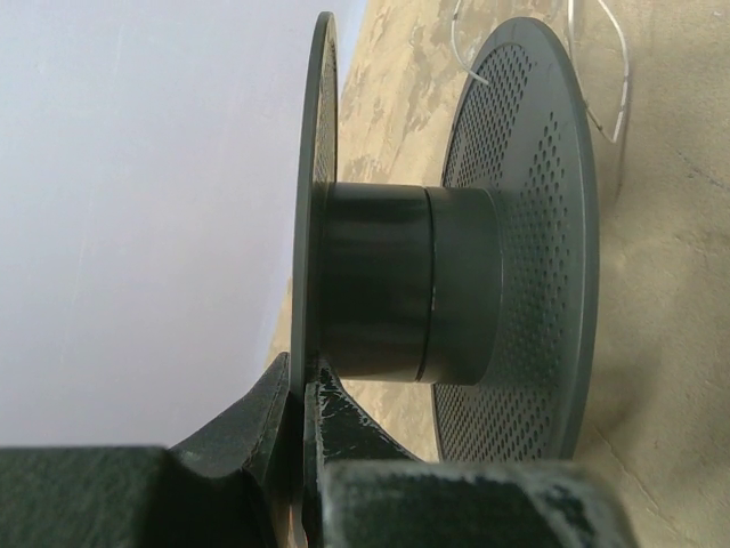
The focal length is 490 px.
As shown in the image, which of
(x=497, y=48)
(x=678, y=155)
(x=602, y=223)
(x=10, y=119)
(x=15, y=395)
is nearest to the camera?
(x=497, y=48)

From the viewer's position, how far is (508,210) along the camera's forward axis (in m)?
0.16

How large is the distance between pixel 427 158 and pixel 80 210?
1.302 feet

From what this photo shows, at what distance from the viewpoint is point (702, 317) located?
0.18 m

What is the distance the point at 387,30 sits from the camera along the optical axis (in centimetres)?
47.3

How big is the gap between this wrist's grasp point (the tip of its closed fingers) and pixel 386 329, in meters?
0.03

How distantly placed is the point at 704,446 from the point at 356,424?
14.7 cm

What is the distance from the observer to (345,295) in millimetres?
154

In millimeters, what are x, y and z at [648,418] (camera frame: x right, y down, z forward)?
(106, 54, 191)

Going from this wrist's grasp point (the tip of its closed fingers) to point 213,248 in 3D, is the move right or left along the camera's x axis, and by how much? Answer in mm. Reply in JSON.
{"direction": "left", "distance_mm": 169}

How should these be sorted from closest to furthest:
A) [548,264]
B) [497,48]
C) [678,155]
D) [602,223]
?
1. [548,264]
2. [497,48]
3. [678,155]
4. [602,223]

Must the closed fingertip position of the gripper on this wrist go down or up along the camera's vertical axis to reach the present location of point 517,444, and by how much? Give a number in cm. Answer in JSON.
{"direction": "down", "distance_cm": 2.1}

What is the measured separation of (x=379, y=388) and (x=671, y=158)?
0.23m

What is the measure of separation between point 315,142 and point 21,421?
64.5 centimetres

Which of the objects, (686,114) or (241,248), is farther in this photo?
(241,248)

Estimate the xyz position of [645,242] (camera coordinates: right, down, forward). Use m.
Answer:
(0.113, -0.013, 0.206)

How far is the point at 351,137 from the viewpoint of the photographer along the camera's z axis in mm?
500

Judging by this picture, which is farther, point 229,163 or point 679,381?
point 229,163

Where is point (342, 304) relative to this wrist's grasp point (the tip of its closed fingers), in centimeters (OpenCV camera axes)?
(1.1, -1.7, 0.7)

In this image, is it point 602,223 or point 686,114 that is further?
point 602,223

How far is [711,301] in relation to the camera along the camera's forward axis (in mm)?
180

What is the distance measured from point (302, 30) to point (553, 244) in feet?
1.72

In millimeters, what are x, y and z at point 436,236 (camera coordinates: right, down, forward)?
(23, -12, 162)

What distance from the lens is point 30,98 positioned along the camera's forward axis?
18.73 inches

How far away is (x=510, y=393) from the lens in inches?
5.70

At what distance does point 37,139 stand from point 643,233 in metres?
0.55

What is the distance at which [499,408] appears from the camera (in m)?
0.15
